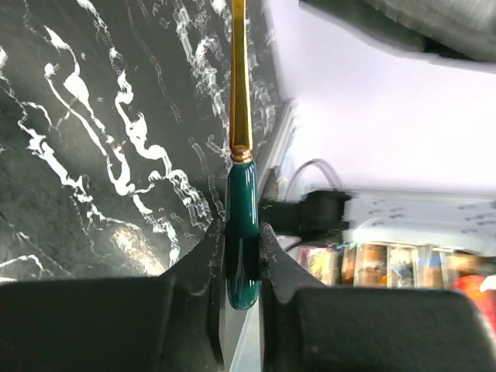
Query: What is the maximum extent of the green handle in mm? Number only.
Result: 60
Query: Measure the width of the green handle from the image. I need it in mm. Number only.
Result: 14
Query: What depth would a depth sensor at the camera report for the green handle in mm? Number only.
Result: 124
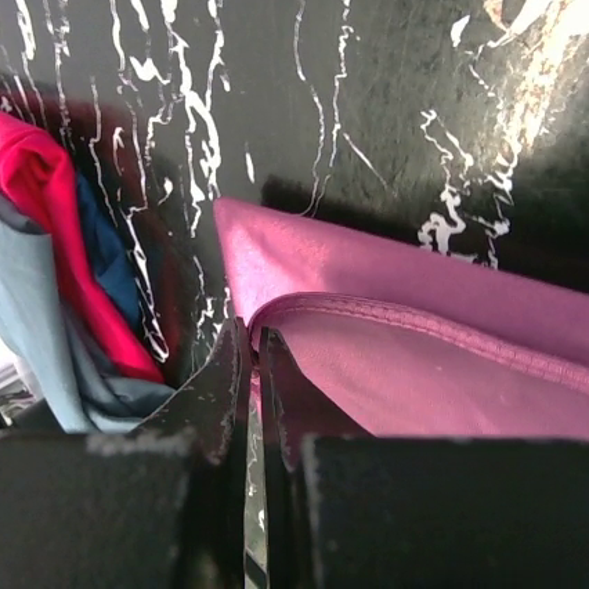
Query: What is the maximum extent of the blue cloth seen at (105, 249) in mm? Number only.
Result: 94
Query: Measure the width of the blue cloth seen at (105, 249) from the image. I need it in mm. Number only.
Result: 20
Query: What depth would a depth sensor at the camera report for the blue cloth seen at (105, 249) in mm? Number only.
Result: 291
